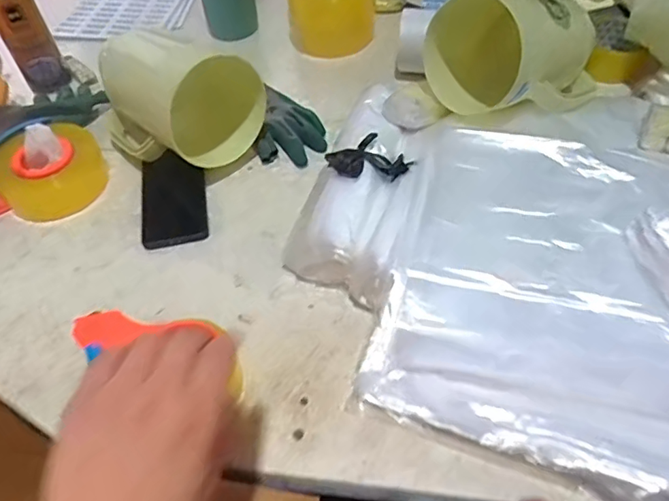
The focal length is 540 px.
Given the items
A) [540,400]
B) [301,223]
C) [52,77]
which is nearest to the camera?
[540,400]

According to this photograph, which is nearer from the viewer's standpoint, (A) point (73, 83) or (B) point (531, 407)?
(B) point (531, 407)

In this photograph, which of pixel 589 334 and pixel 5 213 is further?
pixel 5 213

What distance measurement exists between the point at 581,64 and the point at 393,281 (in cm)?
44.5

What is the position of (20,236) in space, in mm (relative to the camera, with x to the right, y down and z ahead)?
(-391, -17, 670)

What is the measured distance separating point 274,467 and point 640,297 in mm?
372

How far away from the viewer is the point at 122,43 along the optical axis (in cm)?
73.3

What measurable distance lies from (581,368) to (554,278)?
94 millimetres

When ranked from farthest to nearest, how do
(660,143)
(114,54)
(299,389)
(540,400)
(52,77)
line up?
(52,77)
(114,54)
(660,143)
(299,389)
(540,400)

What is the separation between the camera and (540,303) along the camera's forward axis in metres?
0.50

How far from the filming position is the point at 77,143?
70.7cm

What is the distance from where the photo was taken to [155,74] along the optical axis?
2.122 feet

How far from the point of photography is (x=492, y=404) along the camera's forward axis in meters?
0.46

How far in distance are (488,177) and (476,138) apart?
0.06 meters

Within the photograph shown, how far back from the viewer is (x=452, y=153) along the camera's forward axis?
62.9cm

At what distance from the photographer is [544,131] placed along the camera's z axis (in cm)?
67.6

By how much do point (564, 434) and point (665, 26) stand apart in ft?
1.73

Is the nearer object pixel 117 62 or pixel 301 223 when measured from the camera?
pixel 301 223

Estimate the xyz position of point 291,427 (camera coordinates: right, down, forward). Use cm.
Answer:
(-4.0, 16.4, 49.7)

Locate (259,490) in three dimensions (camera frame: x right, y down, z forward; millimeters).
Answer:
(-65, 210, 467)

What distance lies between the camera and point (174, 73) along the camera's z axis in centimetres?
63.8

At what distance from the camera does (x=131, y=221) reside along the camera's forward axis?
0.68 meters

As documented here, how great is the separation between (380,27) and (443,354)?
632 mm
